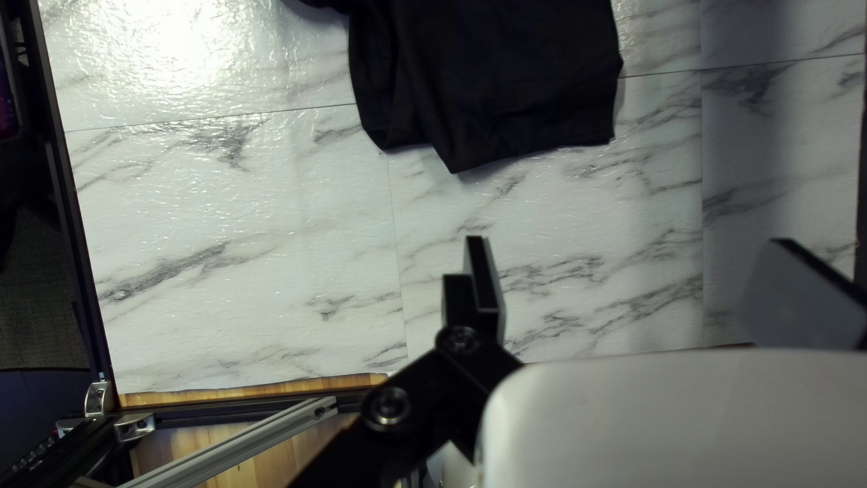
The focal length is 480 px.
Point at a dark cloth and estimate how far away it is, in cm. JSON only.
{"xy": [483, 73], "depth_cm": 44.8}
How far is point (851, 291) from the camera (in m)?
0.115
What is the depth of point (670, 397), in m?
0.072
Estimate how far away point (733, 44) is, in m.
0.448
